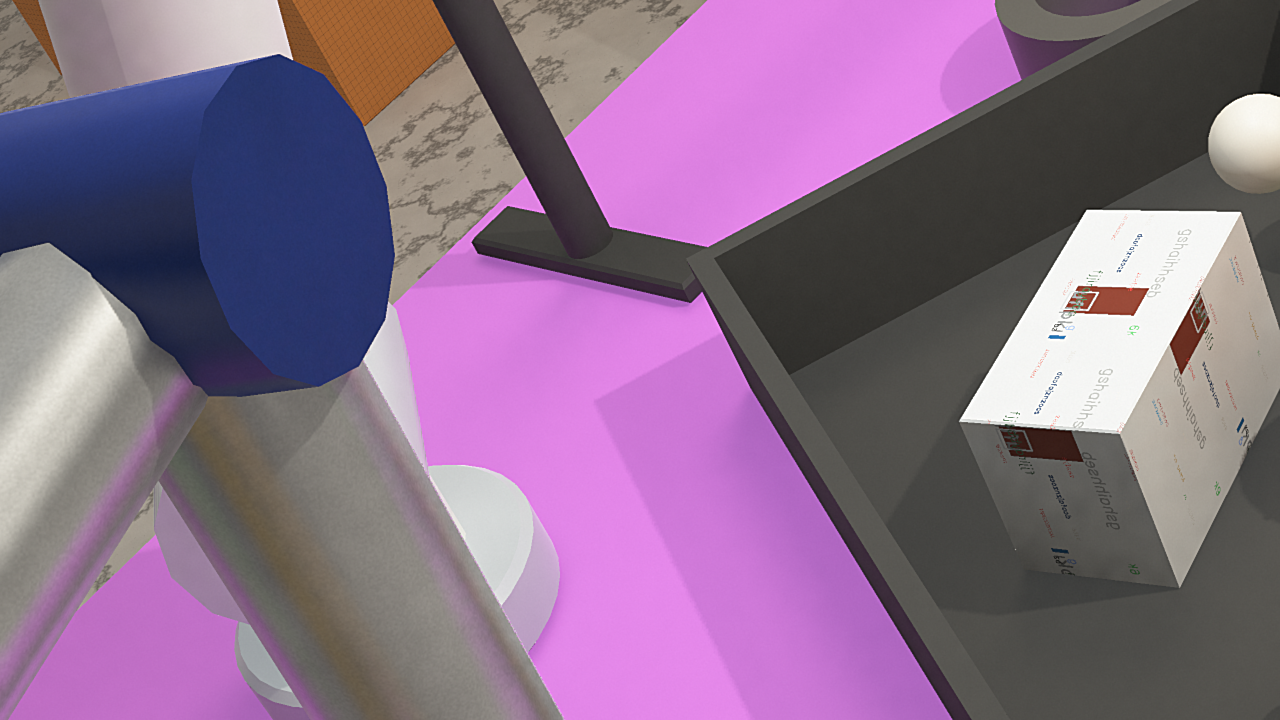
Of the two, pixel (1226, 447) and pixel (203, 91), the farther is pixel (1226, 447).
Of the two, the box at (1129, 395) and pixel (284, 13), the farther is pixel (284, 13).
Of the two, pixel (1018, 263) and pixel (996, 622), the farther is pixel (1018, 263).
